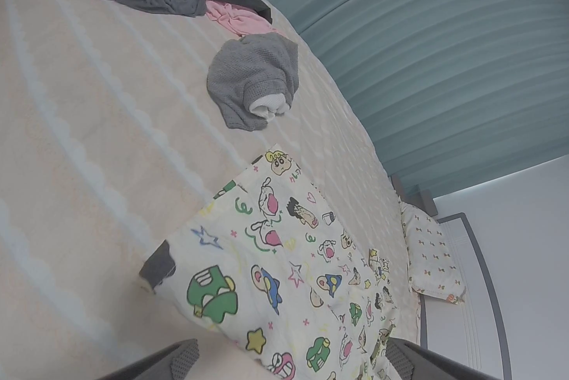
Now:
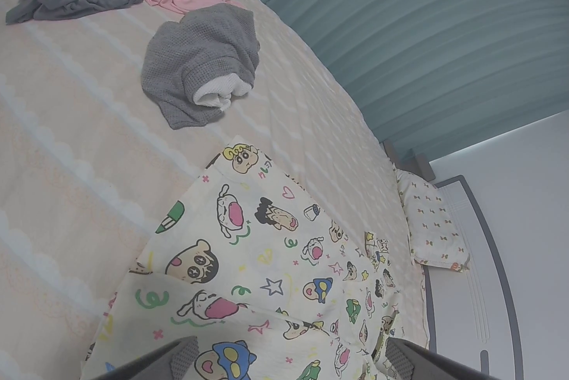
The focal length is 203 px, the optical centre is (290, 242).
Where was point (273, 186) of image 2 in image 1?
[300, 190]
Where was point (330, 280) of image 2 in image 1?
[339, 277]
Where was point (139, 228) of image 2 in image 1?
[198, 194]
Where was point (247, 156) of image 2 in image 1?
[282, 161]
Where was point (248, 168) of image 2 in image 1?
[282, 172]
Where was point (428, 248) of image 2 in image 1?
[426, 277]
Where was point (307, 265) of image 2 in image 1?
[321, 260]
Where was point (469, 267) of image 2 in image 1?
[465, 300]
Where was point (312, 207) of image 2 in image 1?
[329, 214]
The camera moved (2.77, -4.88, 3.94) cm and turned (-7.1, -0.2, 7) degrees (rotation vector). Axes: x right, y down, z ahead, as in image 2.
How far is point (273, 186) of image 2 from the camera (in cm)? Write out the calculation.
In image 1: (300, 190)
Lens distortion: small
Corrected for the turn = (300, 190) rotated by (7.1, 0.2, -7) degrees = (293, 161)
Parallax in y = 161 - 186 = -25 px
Pixels from centre = 161 - 242 = -81 px
Depth = (focal length × move down - pixels from centre × move ahead) / parallax = (203 × (-4.88) - (-81) × 3.94) / (-25) = (-990.64 - (-319.14)) / (-25) = -671.5 / (-25) = 26.9 cm
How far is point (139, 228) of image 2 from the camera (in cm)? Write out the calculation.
In image 1: (198, 194)
Lens distortion: too large to triangulate
Depth ≈ 14.6 cm
